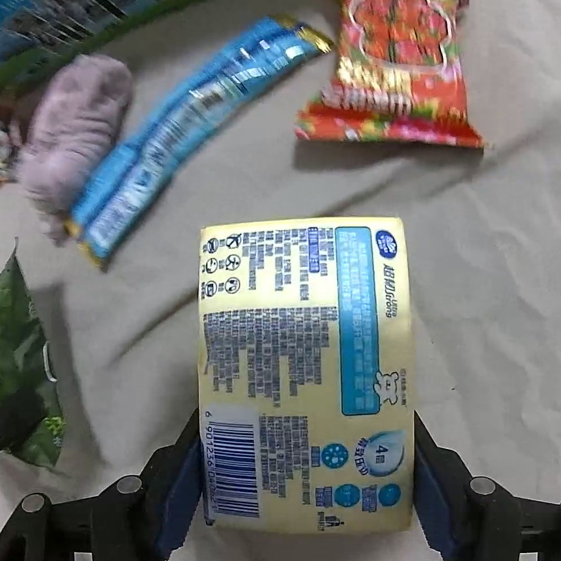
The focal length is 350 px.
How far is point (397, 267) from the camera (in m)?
0.084
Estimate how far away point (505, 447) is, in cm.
11.2
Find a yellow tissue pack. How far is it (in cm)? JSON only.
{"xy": [308, 359], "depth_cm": 8.3}
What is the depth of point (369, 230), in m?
0.085
